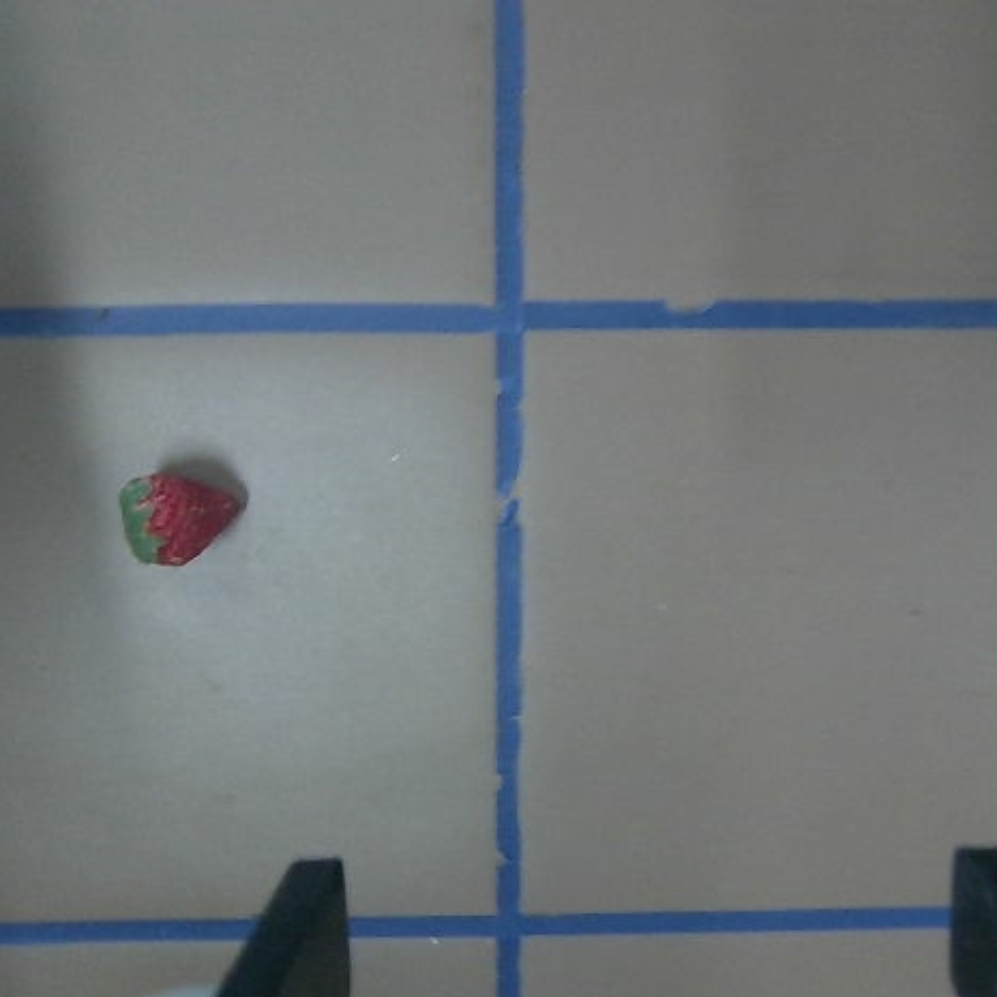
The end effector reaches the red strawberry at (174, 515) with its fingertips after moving 0.150m left, 0.039m up and 0.188m forward.
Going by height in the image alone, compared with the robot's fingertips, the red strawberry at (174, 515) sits higher.
